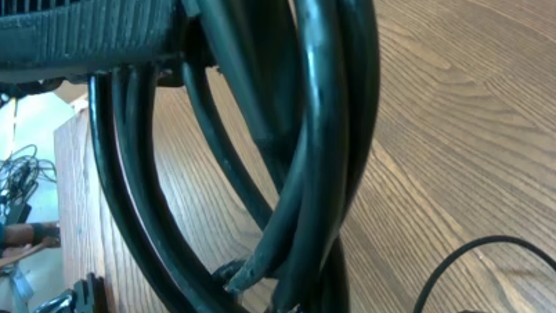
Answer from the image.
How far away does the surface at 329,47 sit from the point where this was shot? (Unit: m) 0.065 m
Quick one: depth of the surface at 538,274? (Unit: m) 0.327 m
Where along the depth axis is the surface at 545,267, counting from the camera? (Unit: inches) 12.9 in
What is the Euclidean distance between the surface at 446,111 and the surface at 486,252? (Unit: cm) 16.7 cm
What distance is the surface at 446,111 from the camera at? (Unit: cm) 46.3 cm
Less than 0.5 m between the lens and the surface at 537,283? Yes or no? Yes
